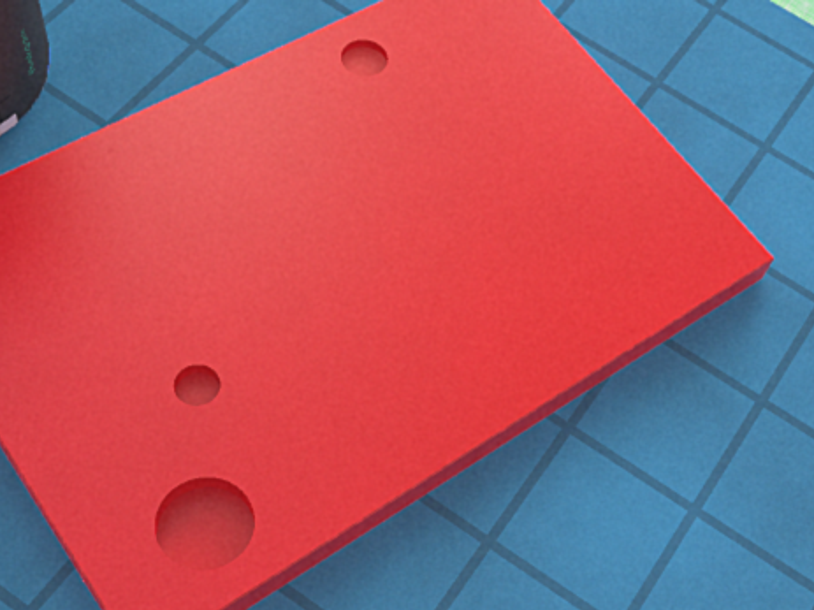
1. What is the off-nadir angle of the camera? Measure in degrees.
30 deg
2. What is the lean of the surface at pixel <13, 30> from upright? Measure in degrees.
0 deg
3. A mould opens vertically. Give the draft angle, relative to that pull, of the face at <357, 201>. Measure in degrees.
90 deg
